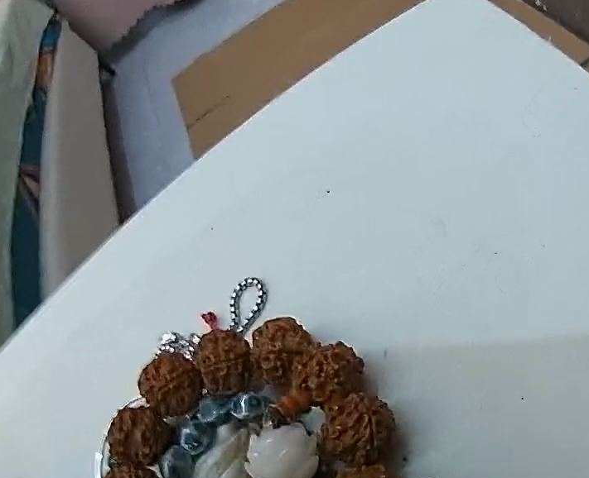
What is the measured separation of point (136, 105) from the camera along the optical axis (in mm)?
1260

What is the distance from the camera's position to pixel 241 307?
0.559 feet

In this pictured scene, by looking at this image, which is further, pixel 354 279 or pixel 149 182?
pixel 149 182

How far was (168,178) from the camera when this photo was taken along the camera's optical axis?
1.02 meters

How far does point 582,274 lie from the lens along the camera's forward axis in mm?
116

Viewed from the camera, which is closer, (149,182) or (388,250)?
(388,250)

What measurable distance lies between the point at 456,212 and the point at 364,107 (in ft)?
0.20

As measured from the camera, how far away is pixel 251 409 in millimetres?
131

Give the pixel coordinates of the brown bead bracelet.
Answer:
[330,446]

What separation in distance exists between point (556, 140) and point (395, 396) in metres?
0.09

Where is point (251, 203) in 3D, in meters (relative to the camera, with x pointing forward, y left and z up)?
(0.190, 0.016, 0.013)

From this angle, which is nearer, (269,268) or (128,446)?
(128,446)

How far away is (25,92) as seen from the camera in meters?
0.83

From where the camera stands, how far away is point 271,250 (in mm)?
174

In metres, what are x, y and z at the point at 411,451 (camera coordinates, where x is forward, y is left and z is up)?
(0.119, -0.030, -0.053)

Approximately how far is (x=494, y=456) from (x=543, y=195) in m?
0.07

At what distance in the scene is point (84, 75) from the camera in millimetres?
1156

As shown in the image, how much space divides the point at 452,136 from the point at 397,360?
75 millimetres
